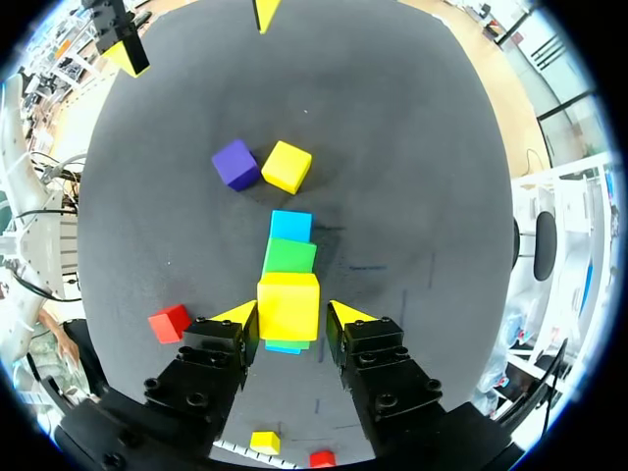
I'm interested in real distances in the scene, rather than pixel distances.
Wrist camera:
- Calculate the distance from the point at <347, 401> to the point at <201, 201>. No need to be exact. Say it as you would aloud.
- Twenty-eight centimetres
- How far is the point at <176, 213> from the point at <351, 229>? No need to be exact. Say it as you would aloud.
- Seventeen centimetres
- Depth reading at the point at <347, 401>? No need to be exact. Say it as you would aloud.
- Eighteen centimetres
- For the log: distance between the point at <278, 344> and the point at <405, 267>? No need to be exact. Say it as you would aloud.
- Fourteen centimetres
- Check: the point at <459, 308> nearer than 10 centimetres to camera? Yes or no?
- No
